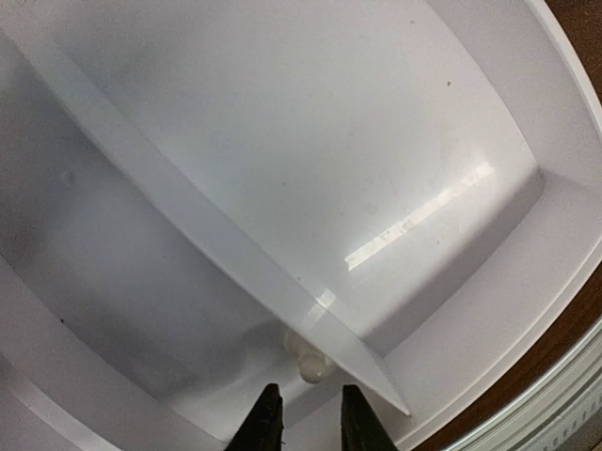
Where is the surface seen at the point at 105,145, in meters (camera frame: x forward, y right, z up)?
(0.080, -0.062, 0.027)

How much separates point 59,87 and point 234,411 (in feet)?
0.45

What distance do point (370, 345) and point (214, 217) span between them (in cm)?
7.1

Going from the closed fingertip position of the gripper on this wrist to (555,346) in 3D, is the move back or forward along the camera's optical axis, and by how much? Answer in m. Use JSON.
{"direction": "forward", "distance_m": 0.043}

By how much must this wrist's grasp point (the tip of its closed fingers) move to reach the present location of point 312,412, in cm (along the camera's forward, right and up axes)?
(2.4, 0.0, -2.1)

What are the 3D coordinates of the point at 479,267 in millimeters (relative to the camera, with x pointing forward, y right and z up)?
(109, 65, -12)

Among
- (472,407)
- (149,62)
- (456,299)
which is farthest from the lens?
(472,407)

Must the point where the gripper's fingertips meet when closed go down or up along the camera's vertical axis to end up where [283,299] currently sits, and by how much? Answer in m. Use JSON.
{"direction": "up", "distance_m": 0.033}

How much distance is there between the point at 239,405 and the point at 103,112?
0.12 metres

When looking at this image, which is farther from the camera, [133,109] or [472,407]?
[472,407]

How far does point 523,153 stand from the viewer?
9.9 cm

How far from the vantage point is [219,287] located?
9.9cm

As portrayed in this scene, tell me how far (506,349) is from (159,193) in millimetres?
114

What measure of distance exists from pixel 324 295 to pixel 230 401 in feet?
0.20

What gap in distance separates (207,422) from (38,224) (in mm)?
104

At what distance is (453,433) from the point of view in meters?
0.14

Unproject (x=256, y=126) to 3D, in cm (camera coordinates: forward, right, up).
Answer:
(8.7, -1.5, 3.2)

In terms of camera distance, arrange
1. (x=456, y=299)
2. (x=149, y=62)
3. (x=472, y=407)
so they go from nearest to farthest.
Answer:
(x=149, y=62) < (x=456, y=299) < (x=472, y=407)

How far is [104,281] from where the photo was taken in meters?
0.09

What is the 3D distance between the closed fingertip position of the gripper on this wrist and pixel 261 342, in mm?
27

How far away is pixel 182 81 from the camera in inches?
3.19

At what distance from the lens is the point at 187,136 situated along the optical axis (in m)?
0.09

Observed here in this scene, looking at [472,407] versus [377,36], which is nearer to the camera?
[377,36]

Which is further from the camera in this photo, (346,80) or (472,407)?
(472,407)

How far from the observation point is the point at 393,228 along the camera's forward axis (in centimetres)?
10.1

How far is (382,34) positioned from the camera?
0.08m

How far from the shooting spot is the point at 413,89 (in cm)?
8.9
